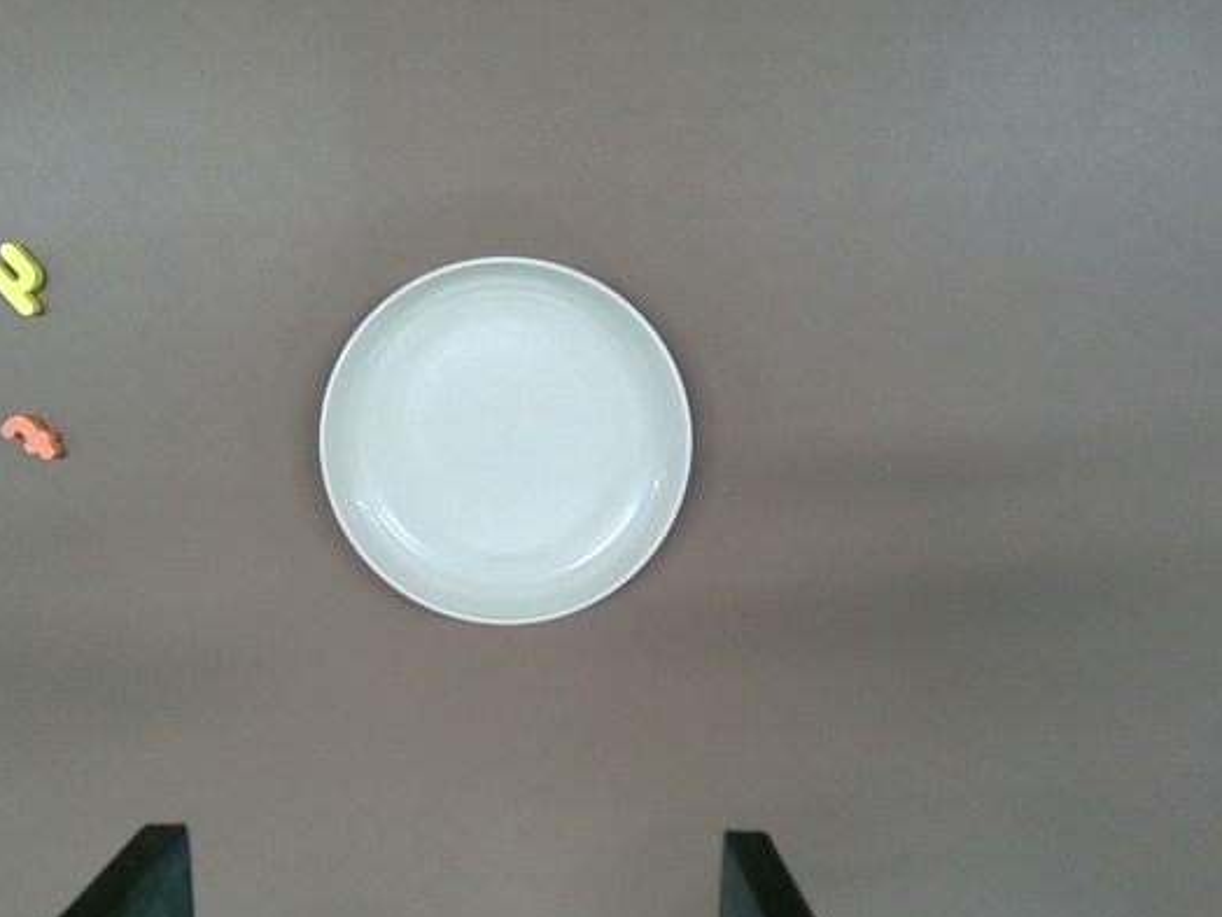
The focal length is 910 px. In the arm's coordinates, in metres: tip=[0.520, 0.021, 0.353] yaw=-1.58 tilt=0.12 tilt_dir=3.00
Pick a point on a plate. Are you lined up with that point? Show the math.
Plate: pixel (509, 437)
Where the gripper would land: (508, 482)
Offset right in the image: about 0.002 m
Offset up in the image: about 0.026 m
Image right, in the arm's axes = (cos(yaw), sin(yaw)) = (cos(-1.58), sin(-1.58)) = (-0.009, -1.000)
Image up, in the arm's axes = (-sin(yaw), cos(yaw)) = (1.000, -0.009)
Move = offset right * image right + offset up * image up = 0.002 * (-0.009, -1.000) + 0.026 * (1.000, -0.009) = (0.026, -0.002) m
New position = tip + move = (0.520, 0.021) + (0.026, -0.002) = (0.546, 0.019) m
Length of the move = sqrt(0.026^2 + (-0.002)^2) = 0.026 m
Lined up (within 0.02 m)? 0.026 >= 0.02, so no
